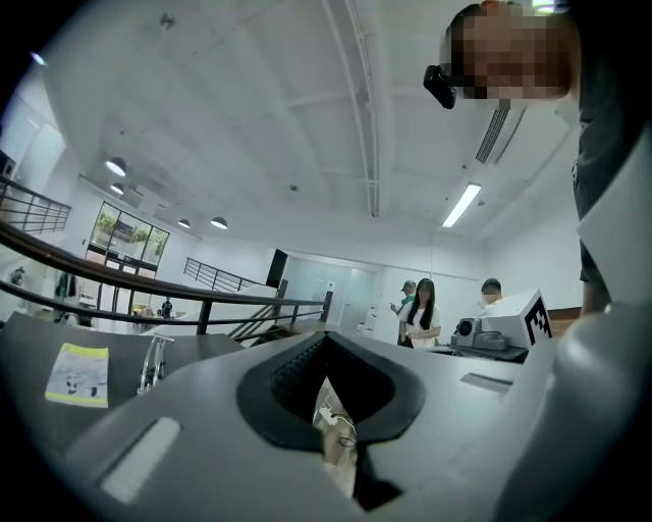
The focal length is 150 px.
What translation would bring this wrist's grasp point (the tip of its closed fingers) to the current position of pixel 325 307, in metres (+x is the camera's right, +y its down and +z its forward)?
(-0.026, 1.123, 3.453)

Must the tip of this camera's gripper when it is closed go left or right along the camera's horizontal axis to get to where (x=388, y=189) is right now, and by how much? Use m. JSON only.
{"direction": "right", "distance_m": 1.235}

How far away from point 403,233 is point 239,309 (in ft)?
13.396

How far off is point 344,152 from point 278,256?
4145 mm

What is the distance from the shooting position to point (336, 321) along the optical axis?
5402mm

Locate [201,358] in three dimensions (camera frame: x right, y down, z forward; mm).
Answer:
(-635, 511, 569)

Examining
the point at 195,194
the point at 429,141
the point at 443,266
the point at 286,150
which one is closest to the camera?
the point at 429,141

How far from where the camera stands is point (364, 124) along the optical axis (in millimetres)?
1830

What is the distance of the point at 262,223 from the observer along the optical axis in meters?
4.961

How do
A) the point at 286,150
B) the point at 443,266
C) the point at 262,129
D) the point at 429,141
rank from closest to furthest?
the point at 429,141, the point at 262,129, the point at 286,150, the point at 443,266

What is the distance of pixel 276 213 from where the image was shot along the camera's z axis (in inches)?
191.09

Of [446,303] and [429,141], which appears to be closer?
[429,141]

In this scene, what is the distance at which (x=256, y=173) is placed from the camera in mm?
3479

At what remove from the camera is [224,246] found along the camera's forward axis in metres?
5.466

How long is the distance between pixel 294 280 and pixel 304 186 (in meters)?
3.787

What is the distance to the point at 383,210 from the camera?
11.593 feet

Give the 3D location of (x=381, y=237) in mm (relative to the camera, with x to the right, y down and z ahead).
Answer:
(1399, -534, 3747)

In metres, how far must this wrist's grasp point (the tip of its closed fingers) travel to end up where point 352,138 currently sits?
2.905

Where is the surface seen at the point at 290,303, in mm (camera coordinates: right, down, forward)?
(-479, 613, 2006)

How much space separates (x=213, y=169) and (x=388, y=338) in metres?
6.332

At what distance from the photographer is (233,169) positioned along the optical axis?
132.24 inches

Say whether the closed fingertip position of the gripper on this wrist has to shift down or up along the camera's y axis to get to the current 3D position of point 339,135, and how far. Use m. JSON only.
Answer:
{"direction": "up", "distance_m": 2.089}

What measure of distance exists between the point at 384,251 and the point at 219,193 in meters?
5.522

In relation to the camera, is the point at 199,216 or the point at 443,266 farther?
the point at 199,216

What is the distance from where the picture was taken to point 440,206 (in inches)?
111.92

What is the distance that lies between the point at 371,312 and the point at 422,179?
385.8 cm

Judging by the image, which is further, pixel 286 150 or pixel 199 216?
pixel 199 216
